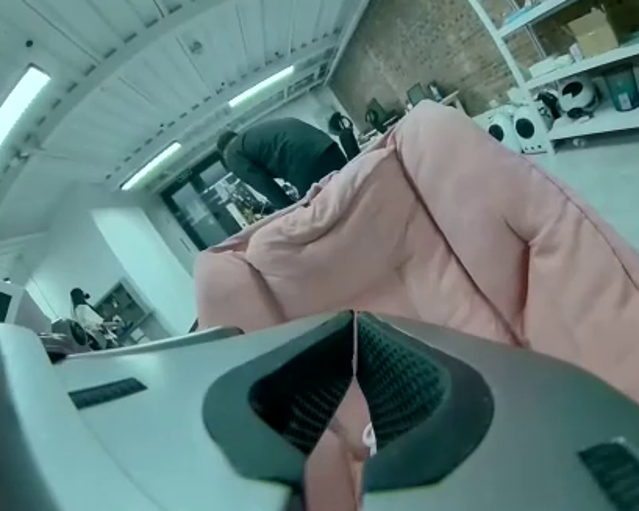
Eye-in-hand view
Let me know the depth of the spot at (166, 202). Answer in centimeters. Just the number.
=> 468
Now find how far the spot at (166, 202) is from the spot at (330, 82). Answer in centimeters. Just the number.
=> 443
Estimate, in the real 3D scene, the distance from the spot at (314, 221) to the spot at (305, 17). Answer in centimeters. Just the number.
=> 380
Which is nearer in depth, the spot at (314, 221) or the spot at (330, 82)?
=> spot at (314, 221)
